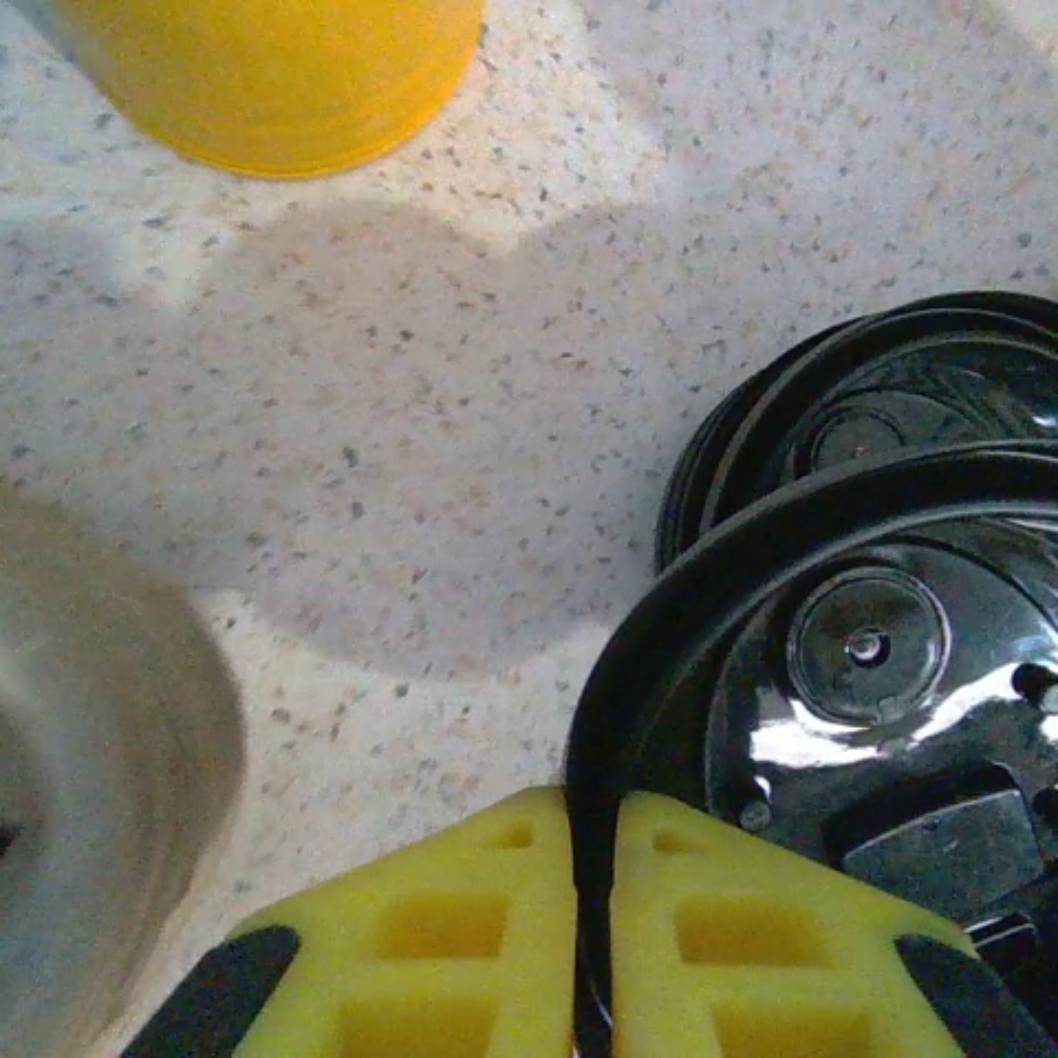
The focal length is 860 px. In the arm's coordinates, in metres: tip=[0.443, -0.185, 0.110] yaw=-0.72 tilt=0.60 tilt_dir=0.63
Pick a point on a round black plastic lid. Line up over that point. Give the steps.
Round black plastic lid: at (913, 726)
Where the gripper would land: (531, 733)
Error right in the picture ≈ 0.039 m
Error up in the picture ≈ 0.012 m
Picture right, in the arm's axes = (cos(yaw), sin(yaw)) = (cos(-0.72), sin(-0.72)) = (0.752, -0.659)
Picture up, in the arm's axes = (-sin(yaw), cos(yaw)) = (0.659, 0.752)
Move = error right × picture right + error up × picture up = 0.039 × (0.752, -0.659) + 0.012 × (0.659, 0.752) = (0.037, -0.017) m
New position = tip + move = (0.443, -0.185) + (0.037, -0.017) = (0.480, -0.202) m
Length of the move = √(0.037² + (-0.017)²) = 0.041 m
Lined up before the move (within 0.02 m)? 0.041 ≥ 0.02, so no
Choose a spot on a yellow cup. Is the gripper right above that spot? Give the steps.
Yellow cup: at (274, 65)
Where the gripper would land: (531, 733)
Error right in the picture ≈ -0.050 m
Error up in the picture ≈ 0.122 m
Picture right, in the arm's axes = (cos(yaw), sin(yaw)) = (cos(-0.72), sin(-0.72)) = (0.752, -0.659)
Picture up, in the arm's axes = (-sin(yaw), cos(yaw)) = (0.659, 0.752)
Move = error right × picture right + error up × picture up = -0.050 × (0.752, -0.659) + 0.122 × (0.659, 0.752) = (0.043, 0.125) m
New position = tip + move = (0.443, -0.185) + (0.043, 0.125) = (0.486, -0.060) m
Length of the move = √(0.043² + 0.125²) = 0.132 m
Lined up (within 0.02 m)? 0.132 ≥ 0.02, so no
